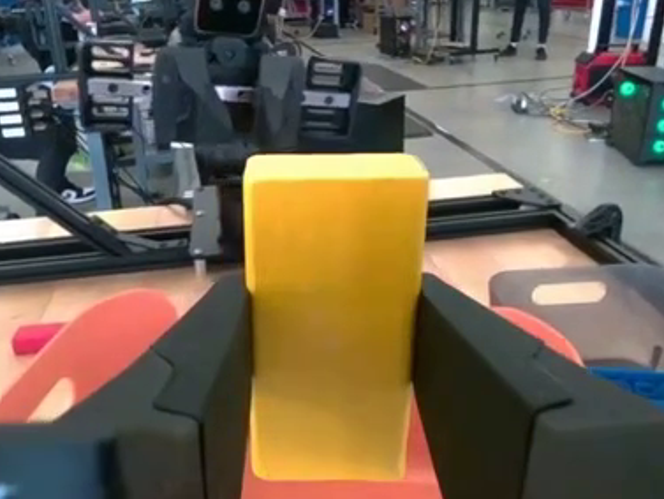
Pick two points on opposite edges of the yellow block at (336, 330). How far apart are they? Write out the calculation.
Real span ≈ 6.1 cm
Edges: (336, 156), (336, 478)
Span in pixels = 478 − 156 = 322 px
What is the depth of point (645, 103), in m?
3.139
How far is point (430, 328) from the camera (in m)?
0.089
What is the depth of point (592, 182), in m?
2.987
